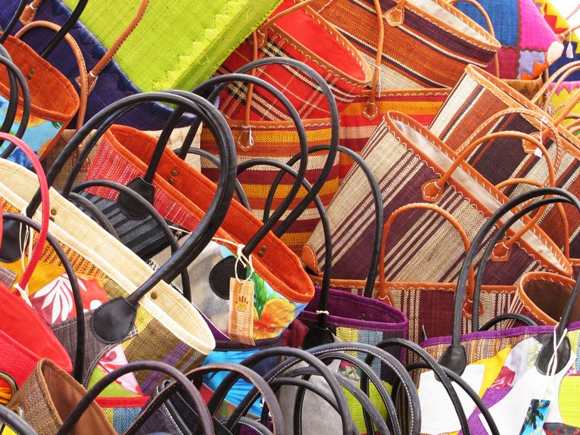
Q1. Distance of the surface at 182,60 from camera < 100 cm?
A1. No

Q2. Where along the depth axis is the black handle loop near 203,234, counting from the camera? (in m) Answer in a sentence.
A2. The black handle loop near 203,234 lies at roughly 1.362 m from the camera.

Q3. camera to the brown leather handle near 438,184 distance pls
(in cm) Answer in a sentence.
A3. The estimated depth of the brown leather handle near 438,184 from the camera is 192.2 cm.

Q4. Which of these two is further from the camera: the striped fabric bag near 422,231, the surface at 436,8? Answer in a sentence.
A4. Between the surface at 436,8 and the striped fabric bag near 422,231, the one that lies farther from the camera is the surface at 436,8.

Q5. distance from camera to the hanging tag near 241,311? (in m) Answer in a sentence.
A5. The hanging tag near 241,311 lies at roughly 1.570 m from the camera.

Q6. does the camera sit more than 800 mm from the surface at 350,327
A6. Yes

